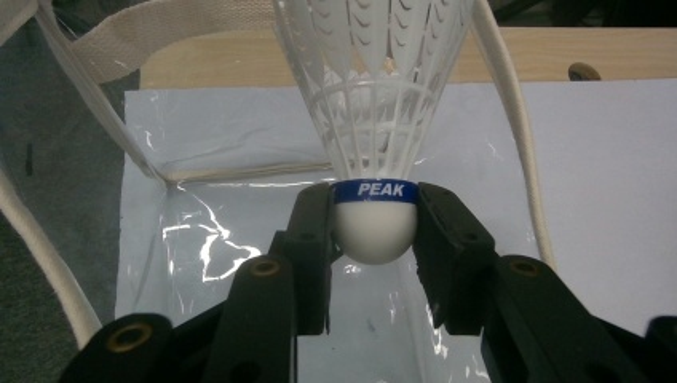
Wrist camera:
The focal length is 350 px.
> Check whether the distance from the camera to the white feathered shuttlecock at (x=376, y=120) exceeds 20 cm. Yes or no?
No.
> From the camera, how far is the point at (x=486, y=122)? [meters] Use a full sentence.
The point at (x=486, y=122) has a depth from the camera of 0.384 m.
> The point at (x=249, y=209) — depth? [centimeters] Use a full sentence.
The point at (x=249, y=209) has a depth from the camera of 31.5 cm.
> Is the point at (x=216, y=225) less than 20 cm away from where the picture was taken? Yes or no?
No.
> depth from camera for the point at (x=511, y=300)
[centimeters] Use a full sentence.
In camera coordinates, the point at (x=511, y=300) has a depth of 6.3 cm.
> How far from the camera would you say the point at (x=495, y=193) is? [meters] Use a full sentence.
Relative to the camera, the point at (x=495, y=193) sits at a depth of 0.358 m.
